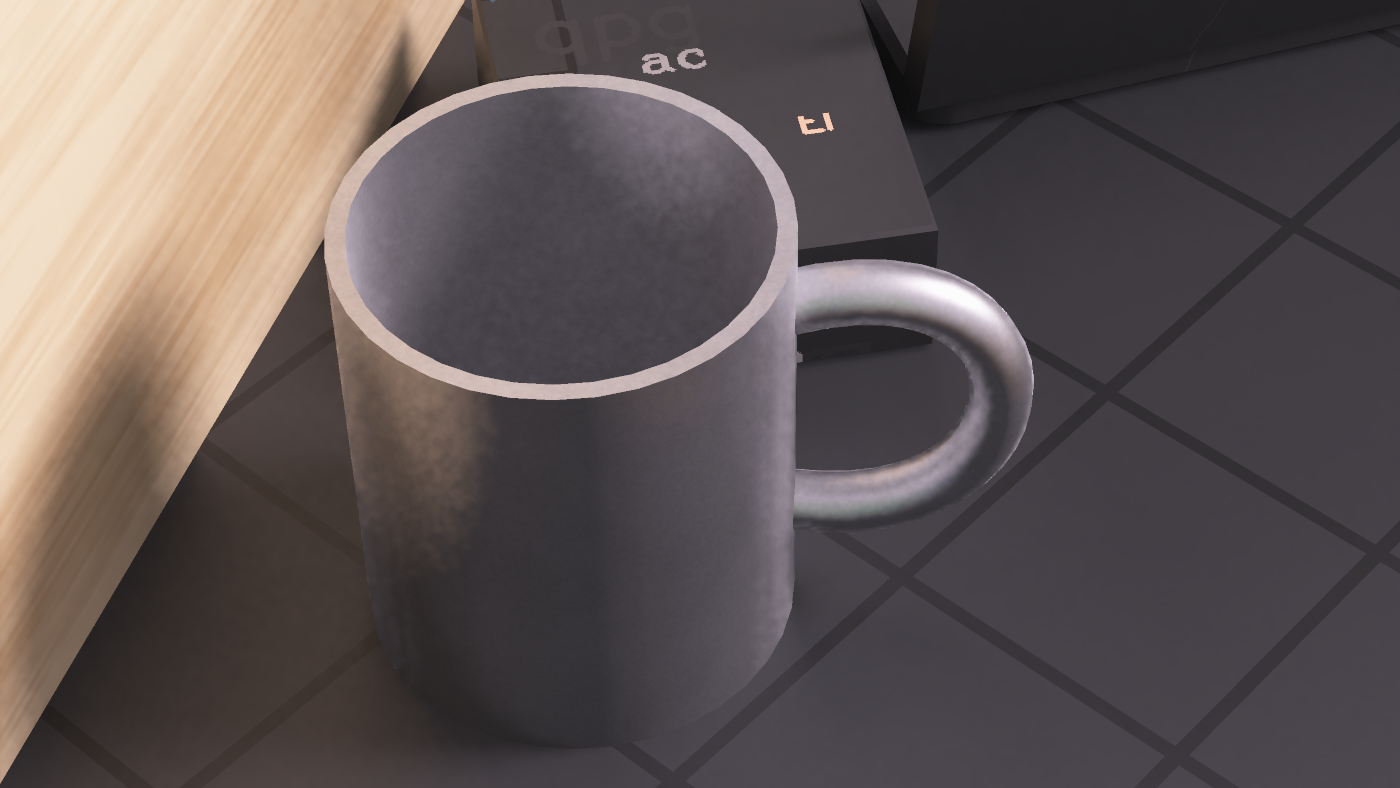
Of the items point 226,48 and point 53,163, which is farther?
point 226,48

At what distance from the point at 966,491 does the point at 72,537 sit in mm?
142

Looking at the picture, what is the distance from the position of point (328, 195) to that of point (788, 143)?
0.284 feet

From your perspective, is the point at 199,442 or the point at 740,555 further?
the point at 199,442

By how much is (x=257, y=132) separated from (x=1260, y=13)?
0.19m

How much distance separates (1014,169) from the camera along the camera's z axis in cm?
61.0

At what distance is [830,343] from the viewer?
1.880ft

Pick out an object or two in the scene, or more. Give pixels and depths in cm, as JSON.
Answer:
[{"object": "mug", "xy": [627, 486], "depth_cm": 47.6}]

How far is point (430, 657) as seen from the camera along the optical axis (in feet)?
1.69

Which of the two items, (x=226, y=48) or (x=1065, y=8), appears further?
(x=1065, y=8)

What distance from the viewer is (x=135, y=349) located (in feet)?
1.73

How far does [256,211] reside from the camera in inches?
22.25

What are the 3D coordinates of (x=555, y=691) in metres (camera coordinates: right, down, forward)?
(-0.022, 0.046, 0.508)

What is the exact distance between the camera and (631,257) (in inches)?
20.91

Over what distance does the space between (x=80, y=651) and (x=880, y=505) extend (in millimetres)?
132

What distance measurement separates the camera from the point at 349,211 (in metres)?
0.49

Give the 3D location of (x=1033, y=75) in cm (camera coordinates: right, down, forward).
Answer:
(6.2, -5.9, 61.1)

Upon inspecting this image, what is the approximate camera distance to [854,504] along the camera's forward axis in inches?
20.59
